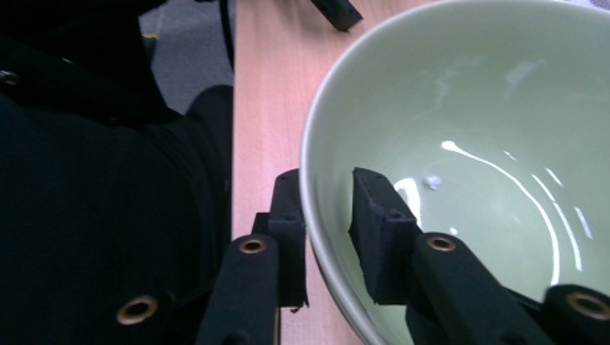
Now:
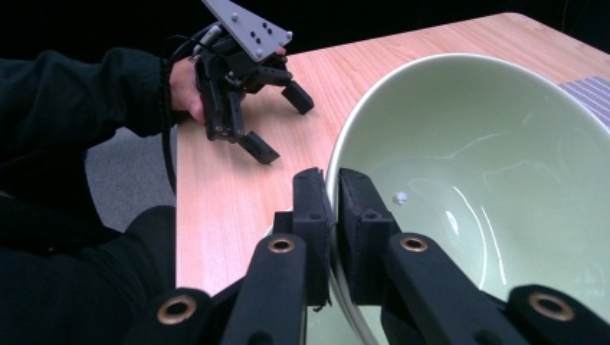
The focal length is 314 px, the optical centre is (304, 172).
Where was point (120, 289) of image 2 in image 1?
[179, 165]
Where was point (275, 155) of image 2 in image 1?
[356, 17]
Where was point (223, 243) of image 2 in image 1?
[287, 123]
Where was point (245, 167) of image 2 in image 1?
[316, 34]
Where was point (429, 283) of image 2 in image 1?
on the gripper
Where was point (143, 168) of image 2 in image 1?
[208, 60]
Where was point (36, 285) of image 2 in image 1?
[95, 149]
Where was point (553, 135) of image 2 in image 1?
out of view
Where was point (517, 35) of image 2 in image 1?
out of view
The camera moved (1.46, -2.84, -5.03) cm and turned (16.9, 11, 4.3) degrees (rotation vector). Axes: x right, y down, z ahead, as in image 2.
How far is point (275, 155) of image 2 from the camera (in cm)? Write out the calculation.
In image 1: (356, 17)
Lens distortion: small
With the camera's turn undone = (356, 17) rotated by (-16.9, -11, -4.3) degrees = (286, 120)
Shift in y = 120 - 155 = -35 px
Pixels from centre = 120 - 172 = -52 px
Depth = (focal length × move down - pixels from centre × move ahead) / shift = (314 × (-2.84) - (-52) × (-5.03)) / (-35) = (-891.76 - 261.56) / (-35) = -1153.32 / (-35) = 33.0 cm
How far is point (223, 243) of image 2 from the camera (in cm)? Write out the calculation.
In image 1: (287, 123)
Lens distortion: small
With the camera's turn undone = (287, 123) rotated by (-16.9, -11, -4.3) degrees = (225, 220)
Shift in y = 220 - 243 = -23 px
Pixels from centre = 220 - 172 = 48 px
Depth = (focal length × move down - pixels from centre × move ahead) / shift = (314 × (-2.84) - 48 × (-5.03)) / (-23) = (-891.76 - (-241.44)) / (-23) = -650.32 / (-23) = 28.3 cm
